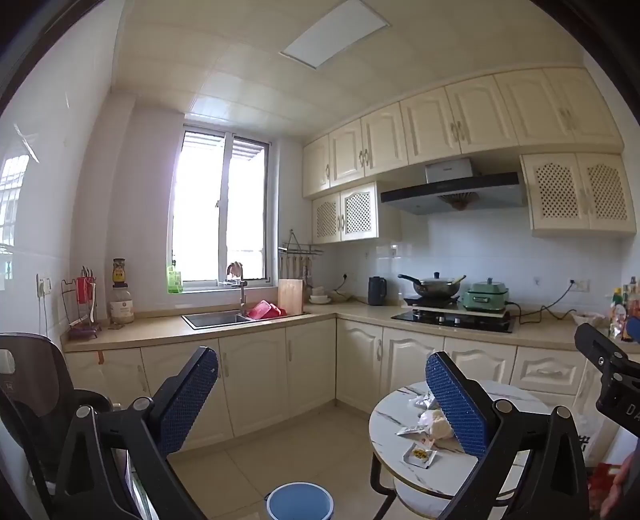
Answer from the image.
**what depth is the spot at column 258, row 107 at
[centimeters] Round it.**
162

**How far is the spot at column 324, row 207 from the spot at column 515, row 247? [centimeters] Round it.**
164

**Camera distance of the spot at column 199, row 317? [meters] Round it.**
1.53

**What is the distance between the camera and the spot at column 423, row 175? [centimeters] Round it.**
156

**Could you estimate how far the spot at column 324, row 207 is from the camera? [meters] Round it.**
2.25

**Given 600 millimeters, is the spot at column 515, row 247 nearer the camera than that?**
No.

